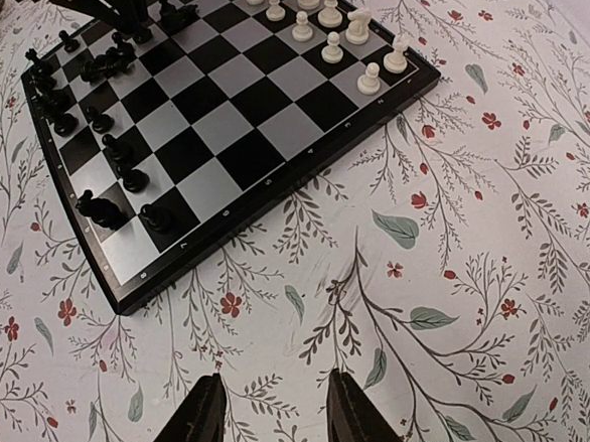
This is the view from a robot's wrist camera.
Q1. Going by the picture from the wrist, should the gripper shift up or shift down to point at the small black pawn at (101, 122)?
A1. up

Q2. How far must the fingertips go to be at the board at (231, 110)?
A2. 18.3 cm

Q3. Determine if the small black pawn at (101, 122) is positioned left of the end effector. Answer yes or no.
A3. yes

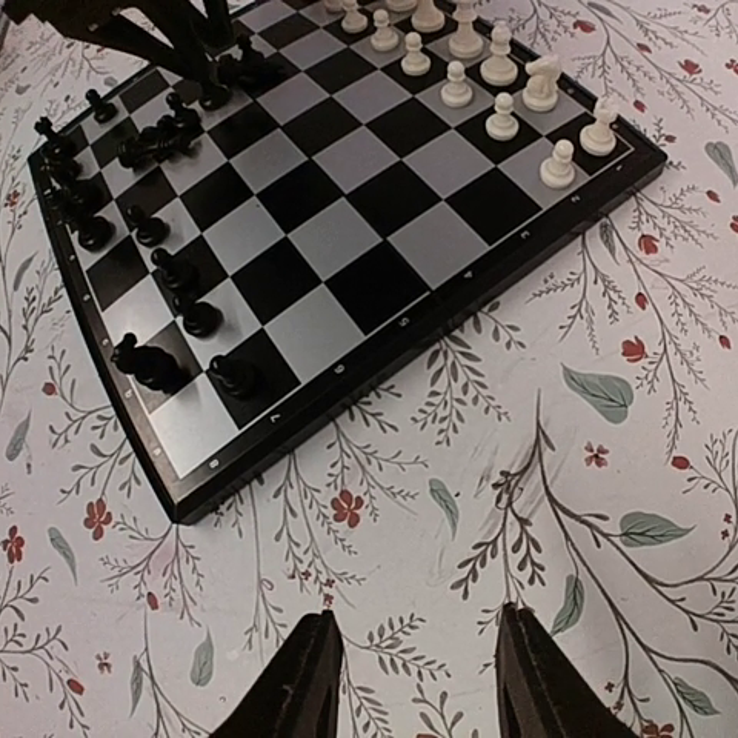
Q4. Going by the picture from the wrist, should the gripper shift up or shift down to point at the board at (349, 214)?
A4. up

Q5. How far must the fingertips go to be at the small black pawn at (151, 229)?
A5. 22.1 cm

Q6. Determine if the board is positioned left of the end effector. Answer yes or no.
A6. yes

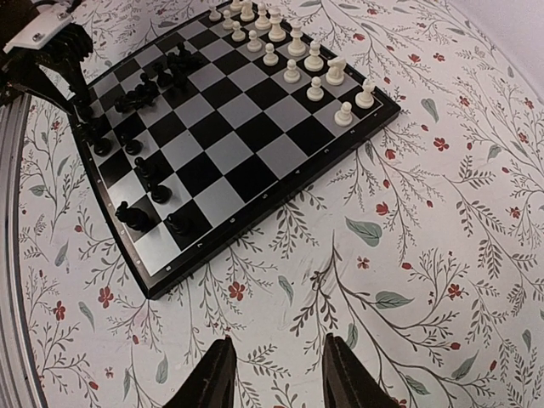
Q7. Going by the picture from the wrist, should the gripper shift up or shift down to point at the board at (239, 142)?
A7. up

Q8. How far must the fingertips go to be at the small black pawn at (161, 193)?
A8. 17.6 cm

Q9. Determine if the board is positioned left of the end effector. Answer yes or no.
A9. yes

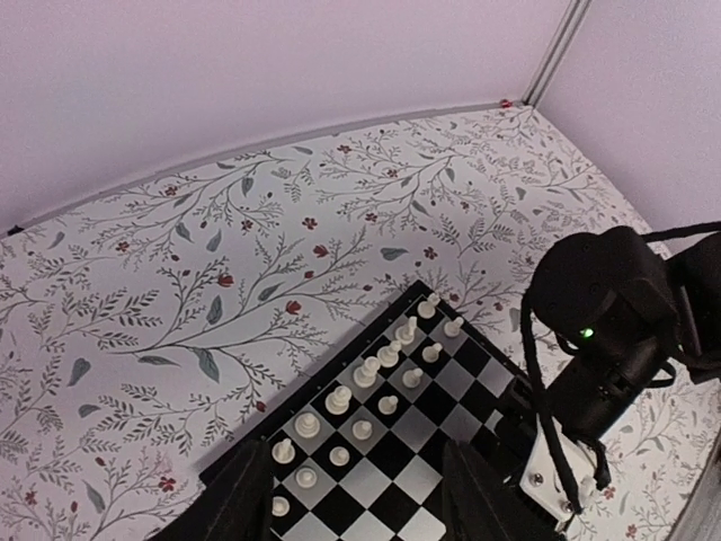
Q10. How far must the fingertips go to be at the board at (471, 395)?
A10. 27.0 cm

